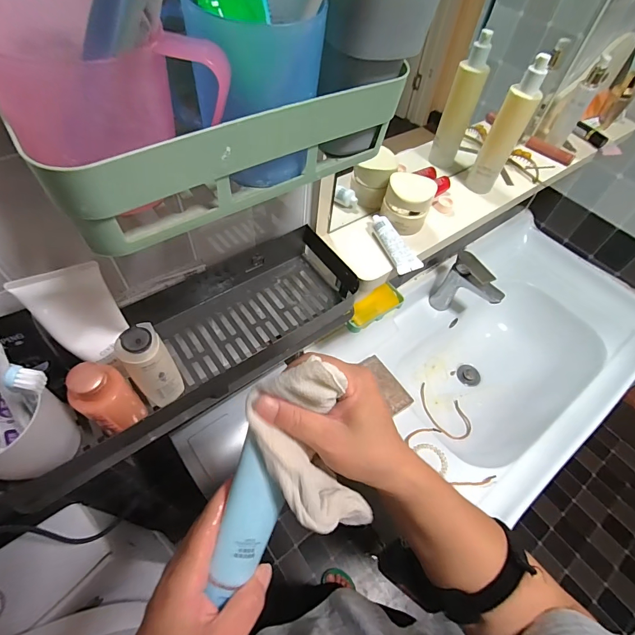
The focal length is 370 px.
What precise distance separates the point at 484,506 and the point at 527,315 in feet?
1.80

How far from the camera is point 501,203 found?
0.56 metres

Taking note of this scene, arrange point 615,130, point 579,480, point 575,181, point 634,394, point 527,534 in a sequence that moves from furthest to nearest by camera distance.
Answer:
point 634,394, point 579,480, point 527,534, point 575,181, point 615,130

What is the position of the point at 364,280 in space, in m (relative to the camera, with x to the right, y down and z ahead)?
(0.061, -0.048, 0.468)

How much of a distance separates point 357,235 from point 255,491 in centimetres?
36.2

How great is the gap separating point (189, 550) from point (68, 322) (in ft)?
0.69

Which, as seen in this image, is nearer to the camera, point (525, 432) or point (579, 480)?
point (525, 432)

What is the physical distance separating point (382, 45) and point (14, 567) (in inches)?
30.01

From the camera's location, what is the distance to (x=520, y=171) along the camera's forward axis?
24.74 inches

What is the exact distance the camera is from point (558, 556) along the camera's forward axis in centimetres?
124.9

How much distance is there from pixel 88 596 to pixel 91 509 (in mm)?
121

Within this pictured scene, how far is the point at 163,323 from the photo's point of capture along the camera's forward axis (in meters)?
0.44

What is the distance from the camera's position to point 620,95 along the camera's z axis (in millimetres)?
692

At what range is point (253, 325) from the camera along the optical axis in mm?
453

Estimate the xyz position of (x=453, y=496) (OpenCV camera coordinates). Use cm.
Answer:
(11.2, 14.8, 30.2)

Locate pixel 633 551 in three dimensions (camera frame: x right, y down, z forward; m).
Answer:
(1.113, 0.825, 1.287)

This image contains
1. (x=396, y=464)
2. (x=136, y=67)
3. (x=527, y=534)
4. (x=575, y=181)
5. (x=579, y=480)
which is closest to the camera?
(x=136, y=67)

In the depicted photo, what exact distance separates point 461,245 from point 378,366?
397 mm

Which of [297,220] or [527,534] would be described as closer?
[297,220]

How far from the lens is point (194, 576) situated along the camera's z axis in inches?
9.83

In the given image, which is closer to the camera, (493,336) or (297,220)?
(297,220)

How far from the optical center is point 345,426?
0.26 meters

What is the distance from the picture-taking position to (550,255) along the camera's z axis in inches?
40.26
